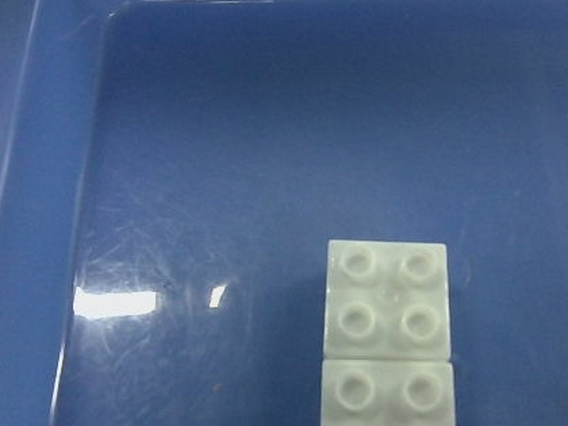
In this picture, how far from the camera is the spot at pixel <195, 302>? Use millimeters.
Roughly 184mm.
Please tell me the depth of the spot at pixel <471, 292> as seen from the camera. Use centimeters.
Roughly 18.0cm.
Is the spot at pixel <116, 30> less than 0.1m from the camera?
No.
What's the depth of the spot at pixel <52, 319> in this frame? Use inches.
Roughly 7.1in.
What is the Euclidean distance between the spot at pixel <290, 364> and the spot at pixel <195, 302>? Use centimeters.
Roughly 3.3cm.
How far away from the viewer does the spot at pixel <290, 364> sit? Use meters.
Roughly 0.173m.
